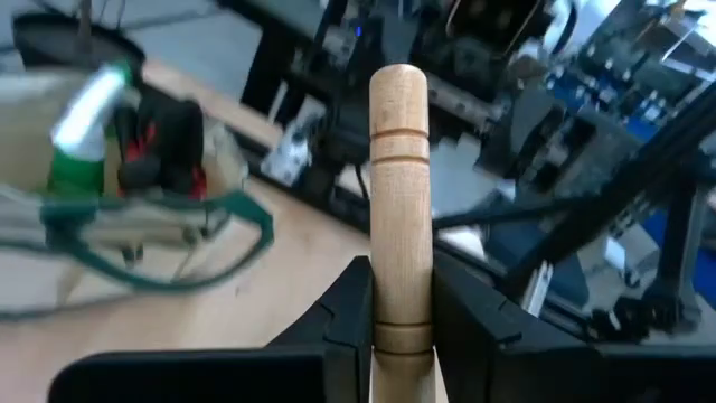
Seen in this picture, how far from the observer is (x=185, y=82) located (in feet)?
2.055

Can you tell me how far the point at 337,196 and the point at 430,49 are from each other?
0.364m

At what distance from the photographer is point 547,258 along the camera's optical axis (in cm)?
55.1

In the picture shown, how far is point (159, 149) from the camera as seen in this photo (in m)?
0.266

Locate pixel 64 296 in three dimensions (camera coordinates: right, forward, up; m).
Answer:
(-0.224, 0.270, -0.068)

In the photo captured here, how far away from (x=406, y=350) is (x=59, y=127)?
0.272m

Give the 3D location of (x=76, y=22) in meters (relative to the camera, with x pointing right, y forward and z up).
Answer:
(-0.339, 0.427, 0.217)

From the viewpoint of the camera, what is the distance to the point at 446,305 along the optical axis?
3.12 inches

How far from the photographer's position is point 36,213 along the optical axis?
201mm

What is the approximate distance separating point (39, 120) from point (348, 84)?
24.3 centimetres

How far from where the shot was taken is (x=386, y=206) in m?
0.095

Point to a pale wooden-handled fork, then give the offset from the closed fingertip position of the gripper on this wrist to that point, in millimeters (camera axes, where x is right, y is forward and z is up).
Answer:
(399,213), offset (0, -16, 17)

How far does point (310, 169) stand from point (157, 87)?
27.1 centimetres

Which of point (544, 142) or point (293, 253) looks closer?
point (544, 142)

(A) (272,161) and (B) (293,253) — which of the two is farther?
(A) (272,161)

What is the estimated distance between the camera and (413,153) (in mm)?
97

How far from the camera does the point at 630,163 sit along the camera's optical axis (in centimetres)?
45.9

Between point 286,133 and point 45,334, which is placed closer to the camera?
point 45,334
